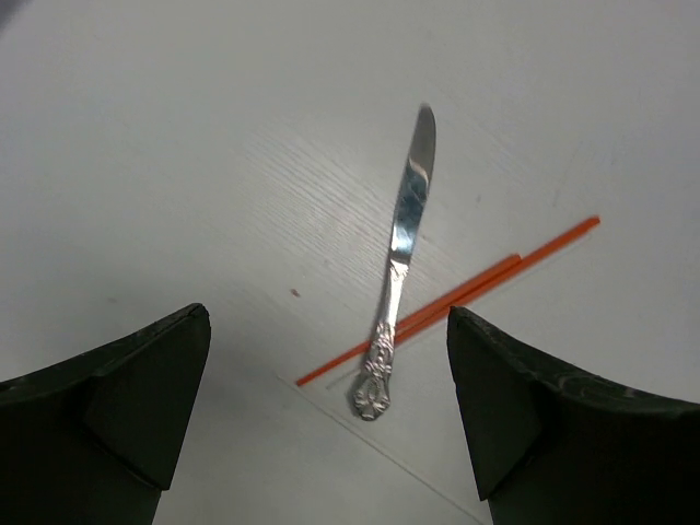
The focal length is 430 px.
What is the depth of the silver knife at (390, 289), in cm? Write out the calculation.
Actual size ≈ 23.3 cm
Opposite edges: (367, 419), (425, 104)
Size in the image = √((425 - 367)² + (419 - 104)²) = 320 px
Distance from the camera = focal length · actual size / size in the image = 430 · 23.3 / 320 = 31.3 cm
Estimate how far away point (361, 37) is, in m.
0.310
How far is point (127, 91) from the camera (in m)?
0.285
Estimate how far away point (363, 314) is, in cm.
30.8
